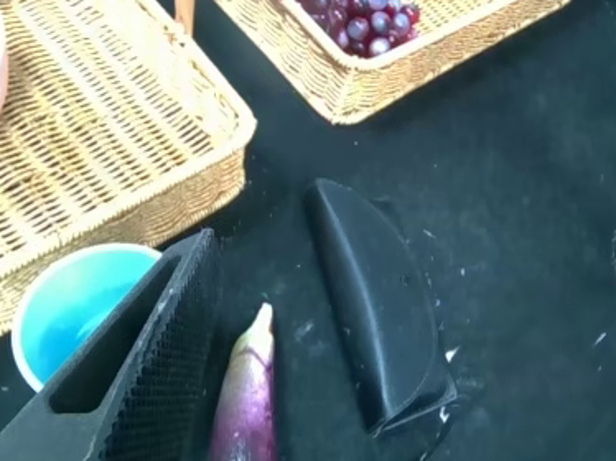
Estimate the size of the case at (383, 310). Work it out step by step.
Physical size ~ 16.6 cm
Edges: (350, 189), (414, 420)
Size in the image = sqrt((414 - 350)**2 + (420 - 189)**2) = 240 px
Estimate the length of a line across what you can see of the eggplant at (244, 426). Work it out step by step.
Physical size ~ 3.2 cm
Edges: (214, 426), (274, 426)
Size in the image = 274 - 214 = 60 px
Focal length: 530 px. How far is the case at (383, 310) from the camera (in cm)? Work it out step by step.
Depth = focal length * physical size / size in the image = 530 * 16.6 / 240 = 36.7 cm
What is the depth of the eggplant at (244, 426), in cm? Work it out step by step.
Depth = focal length * physical size / size in the image = 530 * 3.2 / 60 = 28.3 cm
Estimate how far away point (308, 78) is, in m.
0.438
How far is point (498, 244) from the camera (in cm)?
44.3
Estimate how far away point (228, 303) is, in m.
0.357
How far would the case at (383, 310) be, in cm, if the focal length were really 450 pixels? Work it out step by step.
Depth = focal length * physical size / size in the image = 450 * 16.6 / 240 = 31.1 cm
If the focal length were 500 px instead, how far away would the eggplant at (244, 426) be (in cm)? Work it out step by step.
Depth = focal length * physical size / size in the image = 500 * 3.2 / 60 = 26.7 cm
